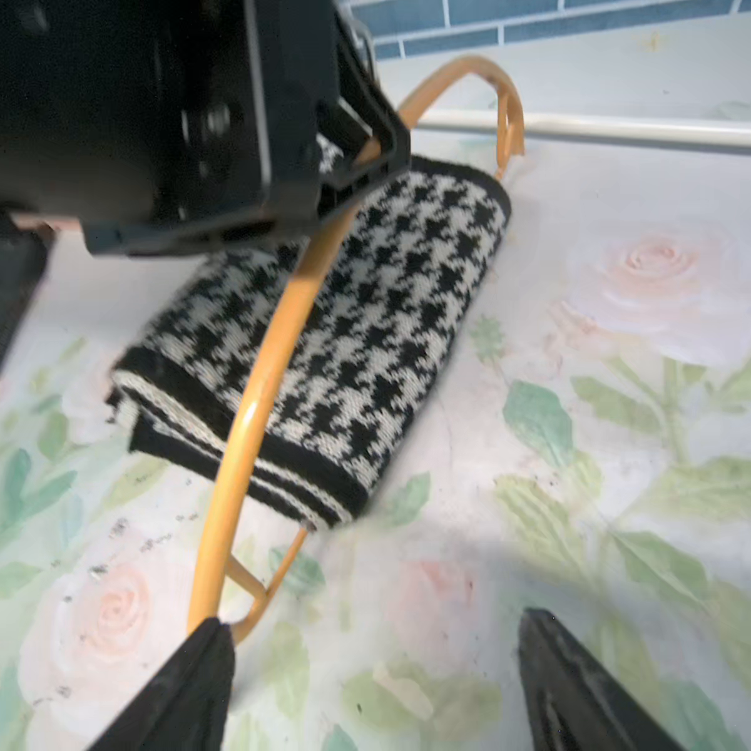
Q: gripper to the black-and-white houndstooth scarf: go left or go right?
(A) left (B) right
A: B
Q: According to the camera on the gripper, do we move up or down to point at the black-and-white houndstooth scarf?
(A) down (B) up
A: B
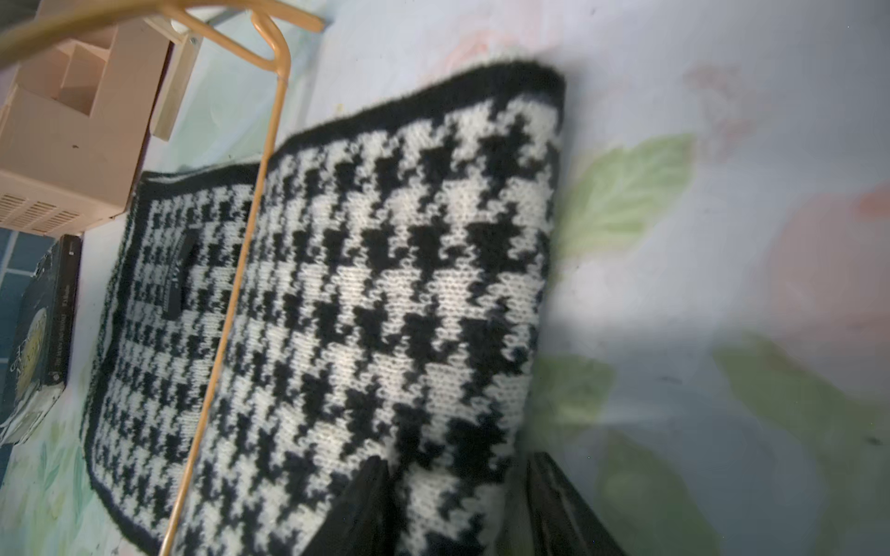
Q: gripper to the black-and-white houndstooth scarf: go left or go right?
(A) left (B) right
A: A
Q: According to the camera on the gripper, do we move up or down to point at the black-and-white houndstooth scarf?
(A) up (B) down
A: A
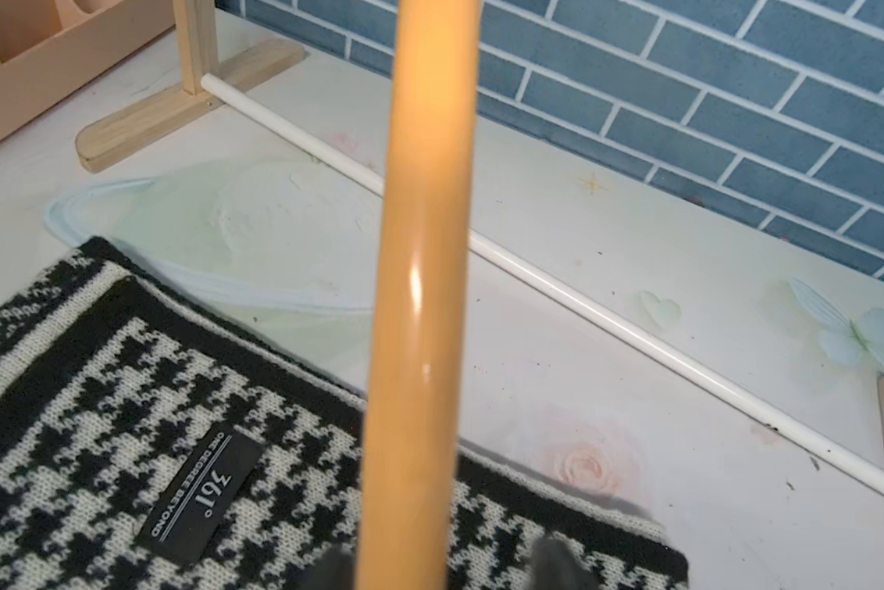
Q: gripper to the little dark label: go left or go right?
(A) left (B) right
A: A
